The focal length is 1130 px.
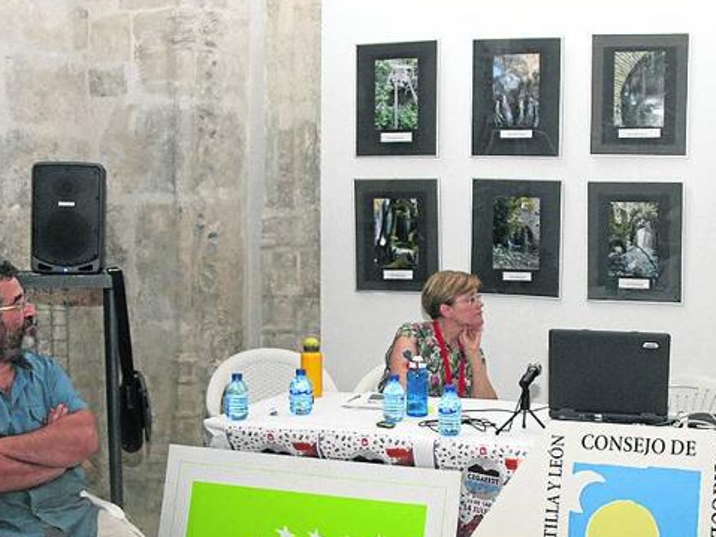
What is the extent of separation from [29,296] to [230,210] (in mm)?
977

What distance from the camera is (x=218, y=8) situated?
517 cm

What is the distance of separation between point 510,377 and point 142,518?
73.6 inches

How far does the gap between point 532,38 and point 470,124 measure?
46 cm

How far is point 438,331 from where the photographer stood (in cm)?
440

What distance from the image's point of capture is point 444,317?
14.5ft

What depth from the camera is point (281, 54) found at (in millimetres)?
5327

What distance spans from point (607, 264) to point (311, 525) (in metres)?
1.87

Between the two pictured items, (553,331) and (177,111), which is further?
(177,111)

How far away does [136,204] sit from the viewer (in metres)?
5.31

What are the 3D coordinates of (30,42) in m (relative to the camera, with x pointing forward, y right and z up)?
(4.88, -1.39, 0.96)

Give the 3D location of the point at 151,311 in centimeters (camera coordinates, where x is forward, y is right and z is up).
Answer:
(533, -96, -20)

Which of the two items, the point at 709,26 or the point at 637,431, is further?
the point at 709,26

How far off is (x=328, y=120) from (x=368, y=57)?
342 mm

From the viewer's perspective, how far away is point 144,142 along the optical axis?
528cm

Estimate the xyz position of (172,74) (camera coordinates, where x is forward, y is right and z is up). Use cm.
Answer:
(520, -84, 88)

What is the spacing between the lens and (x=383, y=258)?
5159mm

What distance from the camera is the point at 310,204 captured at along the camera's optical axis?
536 cm

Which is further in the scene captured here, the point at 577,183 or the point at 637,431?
the point at 577,183

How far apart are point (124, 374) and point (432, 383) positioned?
1.23 metres

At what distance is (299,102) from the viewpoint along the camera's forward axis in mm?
5327
